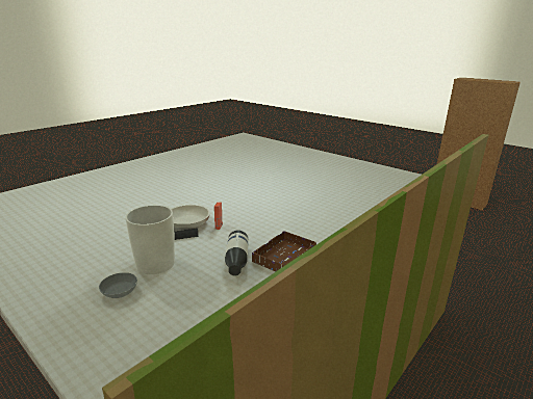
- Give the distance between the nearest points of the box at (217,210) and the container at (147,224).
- 0.17 meters
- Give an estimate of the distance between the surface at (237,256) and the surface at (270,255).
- 0.12 meters
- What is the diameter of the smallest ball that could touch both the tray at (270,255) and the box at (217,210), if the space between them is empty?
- 0.18 meters
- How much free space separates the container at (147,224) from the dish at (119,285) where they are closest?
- 0.03 meters
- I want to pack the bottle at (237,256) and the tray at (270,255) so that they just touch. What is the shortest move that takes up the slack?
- 0.01 meters
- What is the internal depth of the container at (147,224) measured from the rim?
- 0.14 meters
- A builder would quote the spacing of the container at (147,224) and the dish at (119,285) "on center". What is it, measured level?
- 0.12 meters
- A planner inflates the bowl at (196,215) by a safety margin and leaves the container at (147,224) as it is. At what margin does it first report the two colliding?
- 0.11 meters
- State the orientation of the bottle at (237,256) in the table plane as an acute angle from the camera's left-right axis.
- 89°
